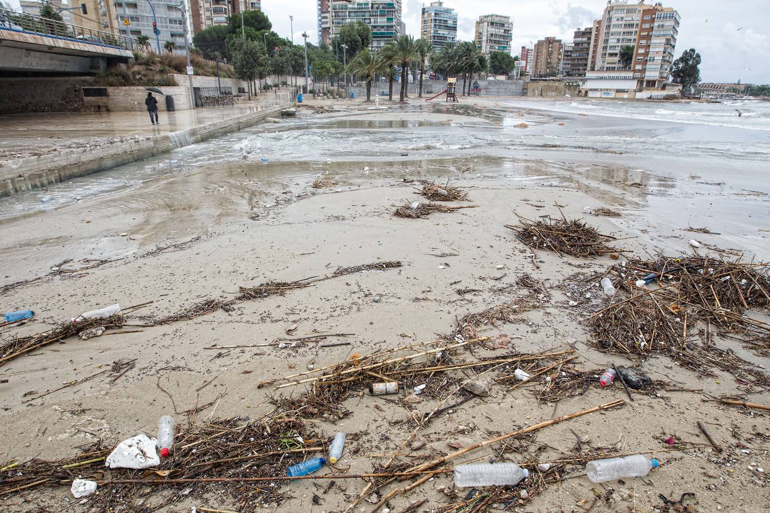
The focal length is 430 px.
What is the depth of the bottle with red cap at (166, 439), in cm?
272.9
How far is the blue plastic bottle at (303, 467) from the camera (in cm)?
251.4
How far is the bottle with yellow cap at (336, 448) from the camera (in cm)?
265.0
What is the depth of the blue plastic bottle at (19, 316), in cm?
426.4
